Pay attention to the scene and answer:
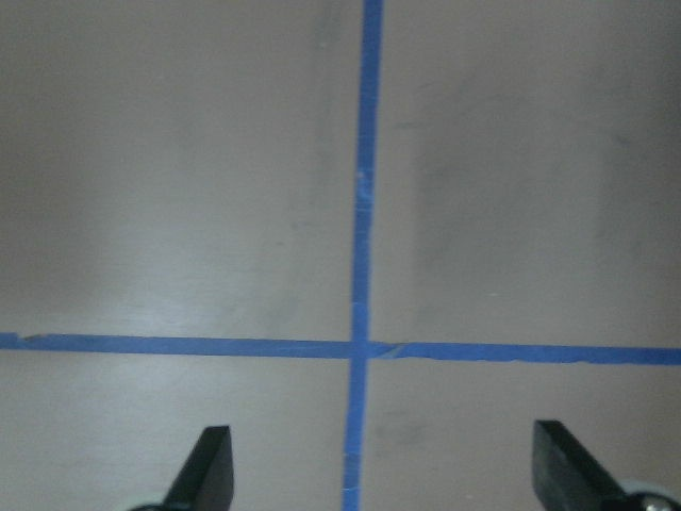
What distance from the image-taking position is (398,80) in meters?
0.249

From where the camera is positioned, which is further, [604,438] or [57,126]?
[604,438]

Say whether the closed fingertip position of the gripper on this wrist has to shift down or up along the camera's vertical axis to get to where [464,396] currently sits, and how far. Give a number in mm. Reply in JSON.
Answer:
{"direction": "down", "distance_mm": 21}

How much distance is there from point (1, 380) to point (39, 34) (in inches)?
7.51

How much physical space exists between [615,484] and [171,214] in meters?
0.227

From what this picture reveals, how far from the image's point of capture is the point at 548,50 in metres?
0.246

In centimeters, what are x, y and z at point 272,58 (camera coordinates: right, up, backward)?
(-3.5, 9.9, -24.9)

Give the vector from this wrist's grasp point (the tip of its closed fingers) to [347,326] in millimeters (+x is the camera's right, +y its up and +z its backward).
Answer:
(-9, 19, -112)

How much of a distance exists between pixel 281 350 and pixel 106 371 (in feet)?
0.327

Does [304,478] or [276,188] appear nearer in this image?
[276,188]

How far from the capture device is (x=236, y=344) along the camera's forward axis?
0.901 feet

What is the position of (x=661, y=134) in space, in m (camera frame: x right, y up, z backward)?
(0.163, 0.062, -0.251)

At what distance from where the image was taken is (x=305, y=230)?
0.263 meters

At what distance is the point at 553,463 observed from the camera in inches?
5.13

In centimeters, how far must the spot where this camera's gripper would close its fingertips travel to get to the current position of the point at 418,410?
12.7

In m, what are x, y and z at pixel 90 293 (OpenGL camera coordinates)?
(-0.138, -0.021, -0.271)

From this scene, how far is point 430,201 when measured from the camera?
0.259 metres

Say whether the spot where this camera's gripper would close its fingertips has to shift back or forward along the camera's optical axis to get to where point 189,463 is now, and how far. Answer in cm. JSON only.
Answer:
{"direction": "back", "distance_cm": 3.7}

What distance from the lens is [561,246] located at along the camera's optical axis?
0.860 ft

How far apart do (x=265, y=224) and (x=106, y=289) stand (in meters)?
0.095

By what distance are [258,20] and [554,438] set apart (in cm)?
22.4

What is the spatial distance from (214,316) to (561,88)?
217mm

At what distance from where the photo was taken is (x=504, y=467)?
28.4cm

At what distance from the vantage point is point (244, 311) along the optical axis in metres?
0.271
